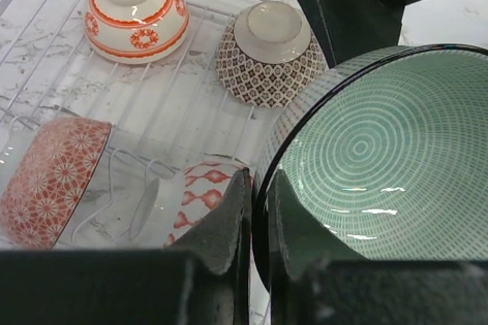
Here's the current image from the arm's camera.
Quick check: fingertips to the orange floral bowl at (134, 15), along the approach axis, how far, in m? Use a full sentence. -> Counting only the direction the gripper points, the orange floral bowl at (134, 15) is ahead of the jaw tips by 0.254 m.
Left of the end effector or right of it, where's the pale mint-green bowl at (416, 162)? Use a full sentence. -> To grasp the pale mint-green bowl at (416, 162), the jaws have to slide right.
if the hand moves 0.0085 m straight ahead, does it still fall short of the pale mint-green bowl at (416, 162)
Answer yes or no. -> Yes
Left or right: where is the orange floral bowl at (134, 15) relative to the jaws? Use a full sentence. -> To reach the orange floral bowl at (134, 15), the hand has to go left.
